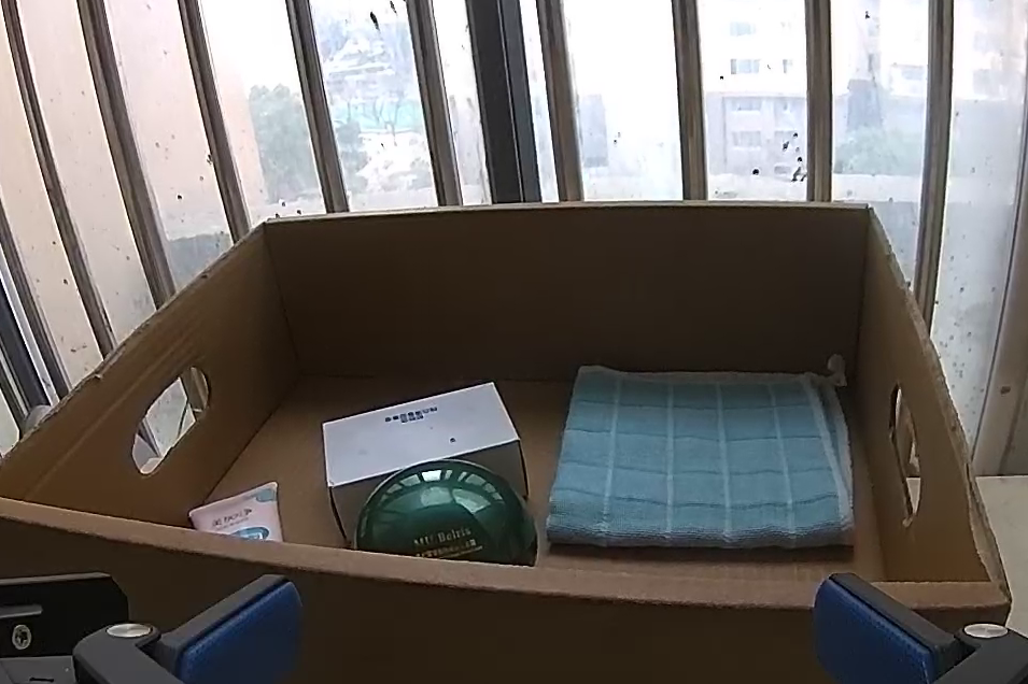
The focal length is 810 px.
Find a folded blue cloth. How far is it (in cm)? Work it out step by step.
Location: (696, 458)
Opposite edges: (559, 455), (850, 465)
Apparent size = √((850 − 559)² + (465 − 455)²) = 291 px
Physical size ≈ 14.5 cm
Distance = focal length × physical size / apparent size = 810 × 14.5 / 291 = 40.4 cm
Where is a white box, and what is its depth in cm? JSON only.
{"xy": [422, 442], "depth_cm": 38.7}
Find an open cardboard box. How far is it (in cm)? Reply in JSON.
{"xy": [524, 657], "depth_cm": 21.7}
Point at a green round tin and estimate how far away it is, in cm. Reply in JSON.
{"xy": [446, 523], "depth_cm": 32.3}
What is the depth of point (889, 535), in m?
0.33
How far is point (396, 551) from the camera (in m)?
0.32
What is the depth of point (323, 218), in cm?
45.7
